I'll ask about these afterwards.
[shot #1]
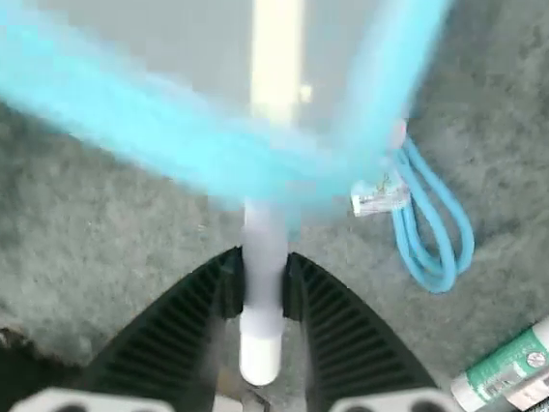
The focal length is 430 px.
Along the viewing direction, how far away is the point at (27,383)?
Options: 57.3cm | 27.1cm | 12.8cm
27.1cm

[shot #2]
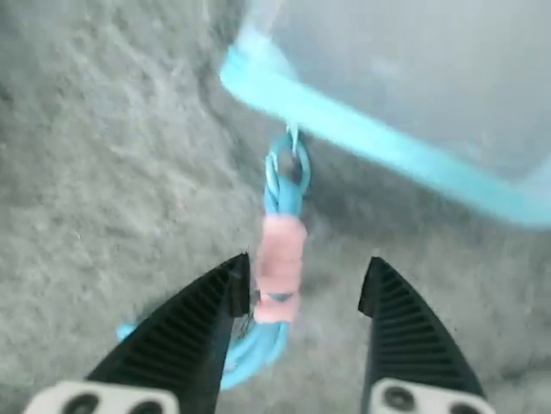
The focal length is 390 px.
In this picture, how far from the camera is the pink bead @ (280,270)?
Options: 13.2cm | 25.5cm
13.2cm

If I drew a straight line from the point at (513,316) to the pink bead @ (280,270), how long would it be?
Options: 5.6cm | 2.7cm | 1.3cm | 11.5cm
11.5cm

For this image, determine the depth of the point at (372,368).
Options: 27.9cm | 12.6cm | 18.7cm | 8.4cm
8.4cm

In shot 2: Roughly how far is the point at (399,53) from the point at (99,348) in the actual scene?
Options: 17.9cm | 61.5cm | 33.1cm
17.9cm

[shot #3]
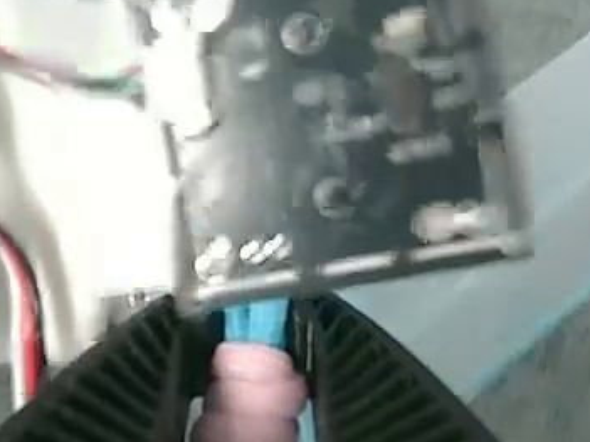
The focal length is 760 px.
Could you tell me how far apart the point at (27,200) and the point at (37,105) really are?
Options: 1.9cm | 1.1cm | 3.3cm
3.3cm

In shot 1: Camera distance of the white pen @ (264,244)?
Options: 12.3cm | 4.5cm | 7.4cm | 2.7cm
12.3cm

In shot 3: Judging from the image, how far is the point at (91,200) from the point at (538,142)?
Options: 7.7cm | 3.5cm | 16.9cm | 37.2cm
16.9cm

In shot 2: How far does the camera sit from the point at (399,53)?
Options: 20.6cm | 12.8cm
12.8cm

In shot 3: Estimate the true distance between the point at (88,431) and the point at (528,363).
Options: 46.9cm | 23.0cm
23.0cm

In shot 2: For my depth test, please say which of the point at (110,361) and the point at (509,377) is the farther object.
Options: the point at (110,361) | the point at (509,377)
the point at (509,377)

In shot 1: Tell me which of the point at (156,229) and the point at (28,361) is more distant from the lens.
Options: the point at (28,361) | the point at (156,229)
the point at (28,361)

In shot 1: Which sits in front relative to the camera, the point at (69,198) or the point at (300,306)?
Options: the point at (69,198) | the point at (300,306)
the point at (300,306)

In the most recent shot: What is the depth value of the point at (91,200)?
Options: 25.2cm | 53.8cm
25.2cm

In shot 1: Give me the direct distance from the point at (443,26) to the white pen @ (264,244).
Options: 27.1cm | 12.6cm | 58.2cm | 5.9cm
12.6cm

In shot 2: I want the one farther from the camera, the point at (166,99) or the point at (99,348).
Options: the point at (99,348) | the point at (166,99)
the point at (99,348)

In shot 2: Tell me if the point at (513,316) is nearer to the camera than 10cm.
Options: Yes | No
No

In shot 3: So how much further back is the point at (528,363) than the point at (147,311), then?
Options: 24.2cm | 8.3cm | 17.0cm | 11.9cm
17.0cm

